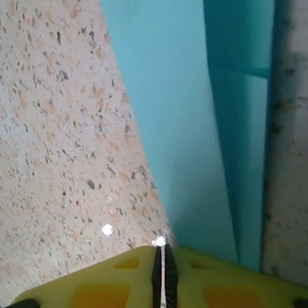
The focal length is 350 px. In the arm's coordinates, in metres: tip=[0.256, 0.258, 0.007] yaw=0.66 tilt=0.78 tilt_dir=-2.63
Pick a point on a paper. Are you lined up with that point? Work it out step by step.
Paper: at (185, 50)
Going straight down, the gripper lands at: (173, 256)
Offset right in the picture ≈ 0.007 m
Offset up in the picture ≈ 0.056 m
Picture right, in the arm's axes = (cos(yaw), sin(yaw)) = (cos(0.66), sin(0.66)) = (0.790, 0.613)
Picture up, in the arm's axes = (-sin(yaw), cos(yaw)) = (-0.613, 0.790)
Move = offset right × picture right + offset up × picture up = 0.007 × (0.790, 0.613) + 0.056 × (-0.613, 0.790) = (-0.029, 0.049) m
New position = tip + move = (0.256, 0.258) + (-0.029, 0.049) = (0.227, 0.307) m
Distance to move = √((-0.029)² + 0.049²) = 0.057 m
Lined up (within 0.02 m)? 0.057 ≥ 0.02, so no
